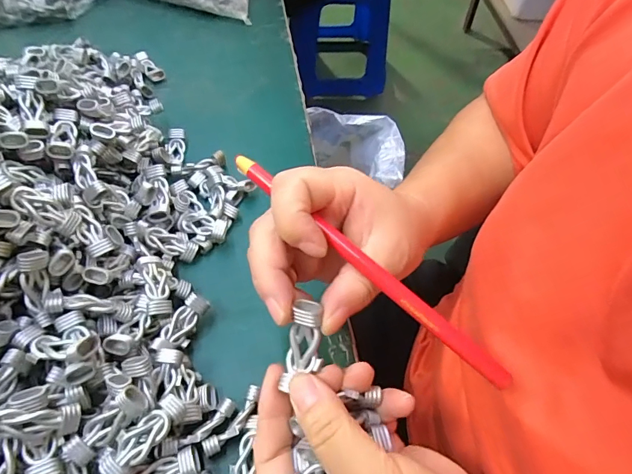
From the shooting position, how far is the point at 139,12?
0.500 m

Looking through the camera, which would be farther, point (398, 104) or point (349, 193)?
point (398, 104)

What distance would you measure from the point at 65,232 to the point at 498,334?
0.264 meters

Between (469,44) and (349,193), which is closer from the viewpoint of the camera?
(349,193)

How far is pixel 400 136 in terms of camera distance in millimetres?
585

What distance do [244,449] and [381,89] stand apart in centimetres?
141.5

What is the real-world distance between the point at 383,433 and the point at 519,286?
0.105 m

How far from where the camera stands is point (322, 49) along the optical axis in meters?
1.583

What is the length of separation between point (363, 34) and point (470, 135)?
1373mm

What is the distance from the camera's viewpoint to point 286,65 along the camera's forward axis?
1.468 feet

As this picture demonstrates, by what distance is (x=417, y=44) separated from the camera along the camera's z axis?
5.053 feet

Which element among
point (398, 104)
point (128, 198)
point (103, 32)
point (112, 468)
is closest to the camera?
point (112, 468)

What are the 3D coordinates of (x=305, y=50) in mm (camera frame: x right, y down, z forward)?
(-35, -672, 1482)

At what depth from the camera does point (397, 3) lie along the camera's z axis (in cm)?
156.5

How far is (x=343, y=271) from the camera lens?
0.202 meters

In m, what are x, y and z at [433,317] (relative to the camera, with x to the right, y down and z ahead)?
(0.053, 0.037, 0.185)

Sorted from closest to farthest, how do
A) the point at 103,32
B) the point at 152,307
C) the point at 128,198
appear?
the point at 152,307 → the point at 128,198 → the point at 103,32

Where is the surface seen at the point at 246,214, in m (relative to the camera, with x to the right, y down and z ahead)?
(-0.056, -0.018, 0.335)

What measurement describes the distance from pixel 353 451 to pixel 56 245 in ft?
0.713

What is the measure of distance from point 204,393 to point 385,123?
1.583 ft

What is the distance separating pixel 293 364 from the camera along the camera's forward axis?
0.198m

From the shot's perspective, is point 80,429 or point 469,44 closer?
point 80,429

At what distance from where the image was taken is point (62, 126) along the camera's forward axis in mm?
296
